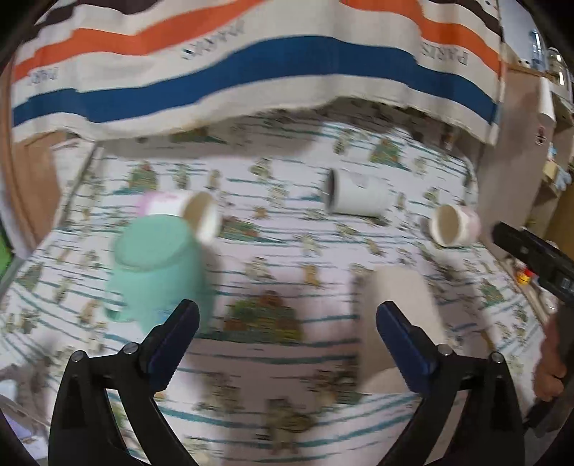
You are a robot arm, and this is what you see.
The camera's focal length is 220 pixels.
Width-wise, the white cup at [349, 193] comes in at 3 inches.
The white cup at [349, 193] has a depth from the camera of 14 inches.
